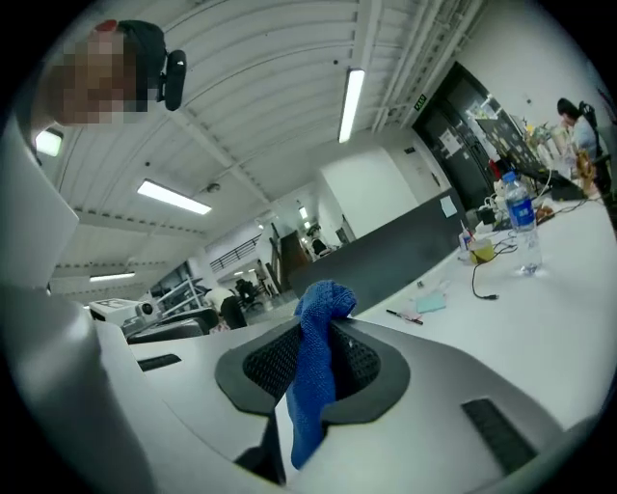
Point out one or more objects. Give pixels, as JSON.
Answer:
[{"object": "cloth", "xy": [313, 386]}]

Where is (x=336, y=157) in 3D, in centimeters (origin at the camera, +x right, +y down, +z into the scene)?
(39.4, -161.2, 247.0)

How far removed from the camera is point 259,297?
4.749 metres

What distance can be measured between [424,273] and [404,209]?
2408 millimetres

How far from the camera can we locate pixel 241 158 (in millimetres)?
1943

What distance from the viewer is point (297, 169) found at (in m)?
2.945

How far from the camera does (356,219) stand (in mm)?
2400

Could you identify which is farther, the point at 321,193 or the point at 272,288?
the point at 272,288

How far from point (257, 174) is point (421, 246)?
2.844 meters

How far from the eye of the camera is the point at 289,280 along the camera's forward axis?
0.462 m

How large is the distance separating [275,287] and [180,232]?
10.897 ft

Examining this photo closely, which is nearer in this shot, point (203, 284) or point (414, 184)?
point (414, 184)

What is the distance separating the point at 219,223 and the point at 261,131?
8.568 ft

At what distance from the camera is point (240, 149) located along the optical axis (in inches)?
69.27

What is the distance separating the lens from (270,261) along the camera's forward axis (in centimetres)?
486.7

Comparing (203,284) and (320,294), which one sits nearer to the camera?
(320,294)

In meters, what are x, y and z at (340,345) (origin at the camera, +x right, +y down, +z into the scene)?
(0.015, 0.062, 0.077)

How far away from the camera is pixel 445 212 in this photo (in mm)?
468
